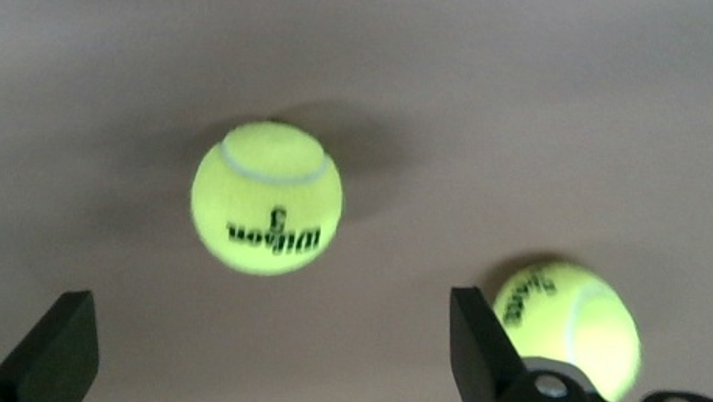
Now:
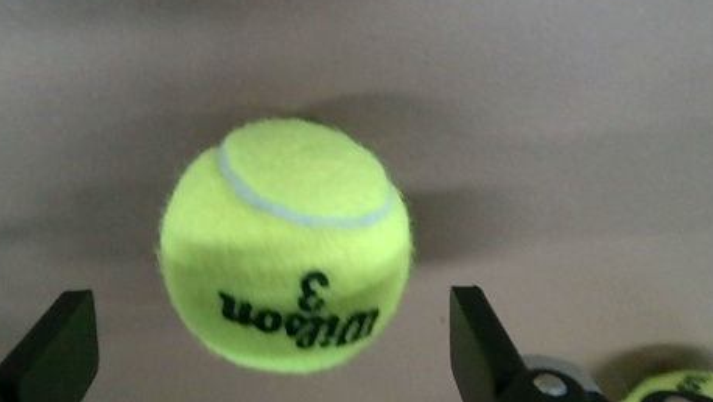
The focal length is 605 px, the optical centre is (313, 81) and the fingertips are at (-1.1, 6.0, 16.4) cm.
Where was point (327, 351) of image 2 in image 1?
[290, 256]
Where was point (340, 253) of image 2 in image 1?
[292, 197]
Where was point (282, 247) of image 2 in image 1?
[258, 196]
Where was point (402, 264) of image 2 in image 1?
[333, 203]
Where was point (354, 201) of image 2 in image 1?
[300, 168]
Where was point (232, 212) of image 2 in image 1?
[229, 178]
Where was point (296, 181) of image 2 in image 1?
[265, 159]
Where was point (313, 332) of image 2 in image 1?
[280, 244]
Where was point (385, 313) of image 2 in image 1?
[325, 233]
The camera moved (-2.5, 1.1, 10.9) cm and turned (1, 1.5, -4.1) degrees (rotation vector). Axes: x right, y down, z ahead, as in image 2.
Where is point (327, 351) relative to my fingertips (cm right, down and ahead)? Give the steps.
In image 1: (290, 256)
Lens distortion: small
Corrected for the turn = (290, 256) rotated by (-1, -1.5, 4.1) degrees = (261, 265)
Parallax in y = 265 − 351 = -86 px
Pixels from centre = 265 − 81 = 184 px
Depth = (focal length × move down − pixels from centre × move ahead) ÷ parallax = (605 × 1.1 − 184 × 10.9) ÷ (-86) = (665.5 − 2005.6) ÷ (-86) = -1340.1 ÷ (-86) = 15.6 cm
Right of the camera = (x − centre x) × depth ÷ focal length = (327 − 313) × 15.6 ÷ 605 = 0.4 cm
Down from the camera = (y − centre y) × depth ÷ focal length = (351 − 81) × 15.6 ÷ 605 = 7.0 cm
Offset = (right, down, depth) − fingertips = (0.4, 7.0, 15.6) − (-1.1, 6.0, 16.4) = (1.5, 1.0, -0.8) cm
Between the fingers? yes
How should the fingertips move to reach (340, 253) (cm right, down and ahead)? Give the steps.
In image 1: (292, 197)
Lens distortion: small
Corrected for the turn = (292, 197) rotated by (-1, -1.5, 4.1) degrees = (267, 206)
Parallax in x = 267 − 340 = -73 px
Pixels from centre = 267 − 313 = -46 px
Depth = (focal length × move right − pixels from centre × move ahead) ÷ parallax = (605 × (-2.5) − (-46) × 10.9) ÷ (-73) = (-1512.5 − (-501.4)) ÷ (-73) = -1011.1 ÷ (-73) = 13.9 cm
Right of the camera = (x − centre x) × depth ÷ focal length = (340 − 313) × 13.9 ÷ 605 = 0.6 cm
Down from the camera = (y − centre y) × depth ÷ focal length = (253 − 81) × 13.9 ÷ 605 = 4.0 cm
Offset = (right, down, depth) − fingertips = (0.6, 4.0, 13.9) − (-1.1, 6.0, 16.4) = (1.7, -2.0, -2.5) cm
Between the fingers? no
